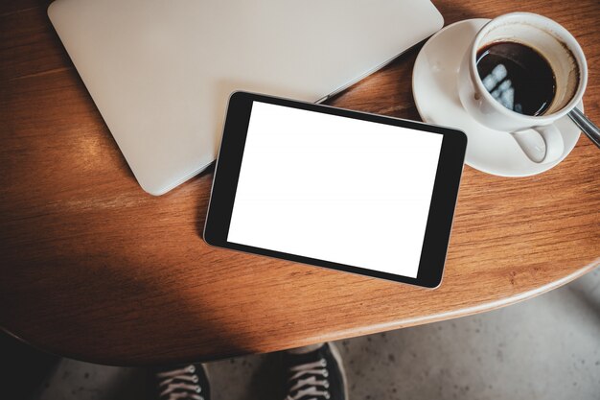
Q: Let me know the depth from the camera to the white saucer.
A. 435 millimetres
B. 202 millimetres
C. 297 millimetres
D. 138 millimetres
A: A.
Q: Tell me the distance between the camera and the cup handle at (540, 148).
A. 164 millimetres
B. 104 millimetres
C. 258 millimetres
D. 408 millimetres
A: D.
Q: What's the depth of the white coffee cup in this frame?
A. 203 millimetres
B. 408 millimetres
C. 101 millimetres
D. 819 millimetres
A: B.
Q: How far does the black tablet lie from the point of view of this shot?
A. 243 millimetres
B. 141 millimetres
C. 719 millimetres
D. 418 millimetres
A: D.
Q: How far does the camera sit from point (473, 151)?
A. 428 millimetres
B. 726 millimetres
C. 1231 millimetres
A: A.
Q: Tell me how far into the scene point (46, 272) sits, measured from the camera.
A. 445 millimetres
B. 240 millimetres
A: A.
